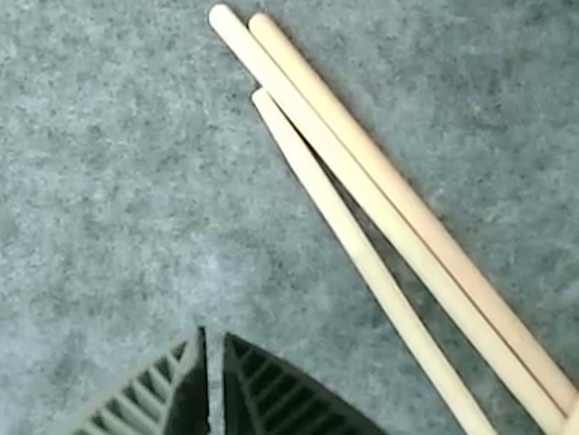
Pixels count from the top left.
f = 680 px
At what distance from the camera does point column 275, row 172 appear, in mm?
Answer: Its depth is about 157 mm.
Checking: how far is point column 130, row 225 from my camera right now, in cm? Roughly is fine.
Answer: Roughly 16 cm.
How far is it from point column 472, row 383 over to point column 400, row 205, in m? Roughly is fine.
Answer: Looks like 0.04 m.
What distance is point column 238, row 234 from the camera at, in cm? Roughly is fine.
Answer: It's roughly 16 cm from the lens.
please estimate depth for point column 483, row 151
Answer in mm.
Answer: It's 154 mm away.
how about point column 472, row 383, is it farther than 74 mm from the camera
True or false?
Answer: true
